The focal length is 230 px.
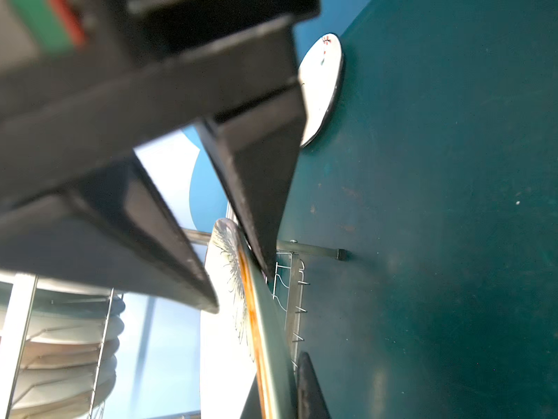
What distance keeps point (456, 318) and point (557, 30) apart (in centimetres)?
21.4

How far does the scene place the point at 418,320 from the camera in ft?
0.71

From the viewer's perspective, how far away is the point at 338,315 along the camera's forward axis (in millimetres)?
310

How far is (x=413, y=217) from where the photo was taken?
0.24 metres

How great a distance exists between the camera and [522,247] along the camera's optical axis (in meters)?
0.17

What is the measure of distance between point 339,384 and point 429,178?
25.5 cm

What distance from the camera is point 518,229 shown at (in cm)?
17.0

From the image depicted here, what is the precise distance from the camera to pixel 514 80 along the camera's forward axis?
0.20 metres

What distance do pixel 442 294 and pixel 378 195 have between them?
4.97 inches

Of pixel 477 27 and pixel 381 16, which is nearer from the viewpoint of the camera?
pixel 477 27

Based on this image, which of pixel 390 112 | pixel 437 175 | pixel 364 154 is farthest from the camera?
pixel 364 154

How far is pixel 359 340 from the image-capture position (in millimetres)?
271

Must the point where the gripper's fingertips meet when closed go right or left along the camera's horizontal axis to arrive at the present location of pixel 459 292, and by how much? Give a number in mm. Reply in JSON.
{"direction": "right", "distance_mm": 154}

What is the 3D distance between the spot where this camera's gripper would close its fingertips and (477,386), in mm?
184

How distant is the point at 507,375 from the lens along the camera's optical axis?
155 mm

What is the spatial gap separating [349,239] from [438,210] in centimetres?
11.8

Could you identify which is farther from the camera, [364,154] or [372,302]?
[364,154]

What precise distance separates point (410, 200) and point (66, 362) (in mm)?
374

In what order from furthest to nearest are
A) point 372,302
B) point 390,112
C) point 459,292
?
point 390,112, point 372,302, point 459,292

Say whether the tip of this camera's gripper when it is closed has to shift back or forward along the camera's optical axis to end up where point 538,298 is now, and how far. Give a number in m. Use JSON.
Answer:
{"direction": "forward", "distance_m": 0.063}

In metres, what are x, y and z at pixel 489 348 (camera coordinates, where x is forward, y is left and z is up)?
(0.167, -0.160, -0.098)

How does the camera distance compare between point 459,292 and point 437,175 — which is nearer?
point 459,292

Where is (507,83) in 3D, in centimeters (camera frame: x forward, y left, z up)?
(20.0, -18.8, 9.6)

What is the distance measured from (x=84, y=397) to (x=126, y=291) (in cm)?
26.8

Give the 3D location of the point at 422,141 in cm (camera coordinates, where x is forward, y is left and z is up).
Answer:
(25.5, -15.4, 6.6)

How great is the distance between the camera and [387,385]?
0.23m

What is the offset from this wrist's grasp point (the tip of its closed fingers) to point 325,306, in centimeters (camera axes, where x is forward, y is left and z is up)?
(24.9, -6.9, -7.6)
